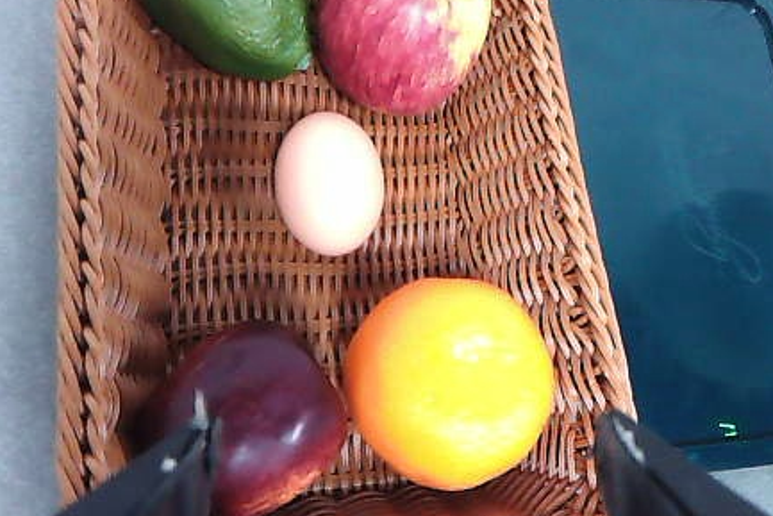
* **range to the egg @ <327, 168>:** 31 cm
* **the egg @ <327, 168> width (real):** 4 cm
